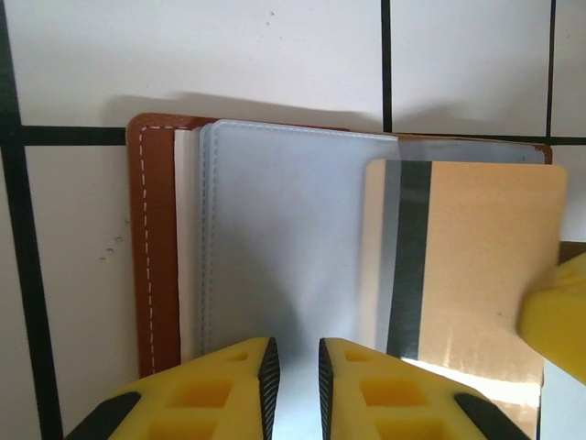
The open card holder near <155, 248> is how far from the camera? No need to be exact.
Somewhere near 8 centimetres.
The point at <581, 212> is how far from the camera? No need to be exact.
Somewhere near 19 centimetres.
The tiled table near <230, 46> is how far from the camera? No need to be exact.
Somewhere near 9 centimetres.
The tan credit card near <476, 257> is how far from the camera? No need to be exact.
Somewhere near 10 centimetres.
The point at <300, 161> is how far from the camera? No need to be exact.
Somewhere near 9 centimetres.
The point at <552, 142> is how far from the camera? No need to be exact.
Somewhere near 17 centimetres.
